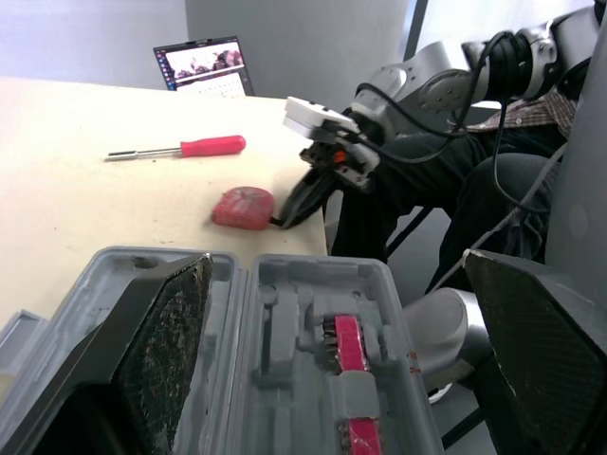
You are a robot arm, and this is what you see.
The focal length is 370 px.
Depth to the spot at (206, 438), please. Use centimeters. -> 19.7 centimeters
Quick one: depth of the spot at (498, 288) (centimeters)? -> 8.8 centimeters
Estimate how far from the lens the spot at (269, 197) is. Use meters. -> 0.395 meters
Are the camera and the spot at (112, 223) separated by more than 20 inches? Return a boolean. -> false
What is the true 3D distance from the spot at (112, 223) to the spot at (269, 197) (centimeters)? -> 15.9 centimeters
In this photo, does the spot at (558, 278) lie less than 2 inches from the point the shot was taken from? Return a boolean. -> false
